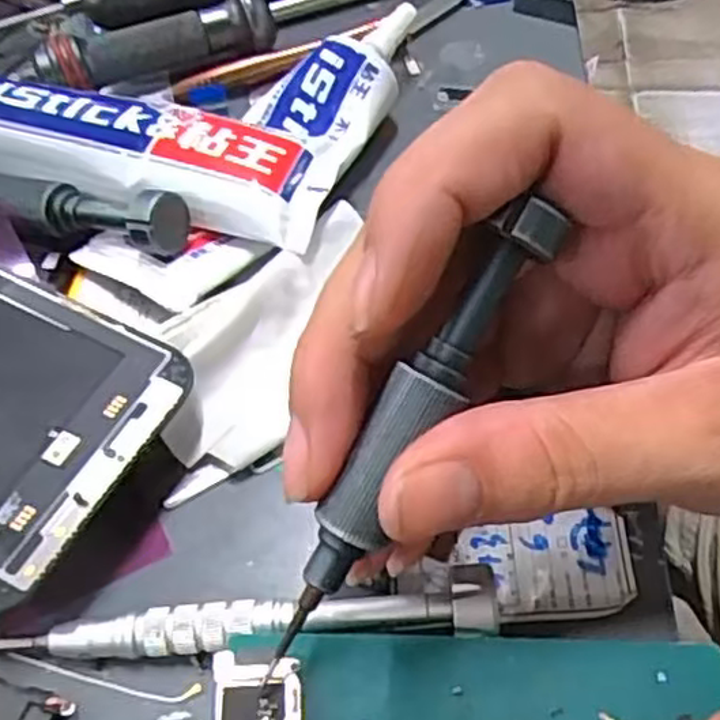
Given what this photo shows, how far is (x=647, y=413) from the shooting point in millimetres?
160

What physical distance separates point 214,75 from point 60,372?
139mm

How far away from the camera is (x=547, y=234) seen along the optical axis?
0.154 m

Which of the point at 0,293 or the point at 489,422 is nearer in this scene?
the point at 489,422

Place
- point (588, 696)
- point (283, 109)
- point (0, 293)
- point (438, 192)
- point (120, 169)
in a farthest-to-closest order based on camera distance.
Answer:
1. point (283, 109)
2. point (120, 169)
3. point (0, 293)
4. point (588, 696)
5. point (438, 192)

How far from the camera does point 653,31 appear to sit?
58.76 inches

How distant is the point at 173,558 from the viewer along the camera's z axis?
21.5cm

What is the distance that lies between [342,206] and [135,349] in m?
0.081

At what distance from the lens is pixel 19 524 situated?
0.200m

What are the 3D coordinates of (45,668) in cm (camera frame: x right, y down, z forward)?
(-7.1, 7.0, 20.1)

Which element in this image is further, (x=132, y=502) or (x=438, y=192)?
(x=132, y=502)

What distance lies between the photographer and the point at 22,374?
0.728ft

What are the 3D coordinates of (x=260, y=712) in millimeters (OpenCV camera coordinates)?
(-19, 70, 171)

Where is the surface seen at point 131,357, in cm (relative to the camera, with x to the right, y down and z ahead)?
(-5.7, 0.0, 22.3)

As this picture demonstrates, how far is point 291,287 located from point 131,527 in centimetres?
7.6

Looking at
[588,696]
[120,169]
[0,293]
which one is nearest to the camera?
[588,696]

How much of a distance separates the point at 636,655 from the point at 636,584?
2.6cm

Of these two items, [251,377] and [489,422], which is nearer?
[489,422]

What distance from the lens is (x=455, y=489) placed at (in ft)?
0.497

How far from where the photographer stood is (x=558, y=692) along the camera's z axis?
6.91 inches

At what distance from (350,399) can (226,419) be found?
2.99 inches

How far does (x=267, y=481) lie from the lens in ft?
0.744

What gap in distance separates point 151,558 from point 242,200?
0.103 meters
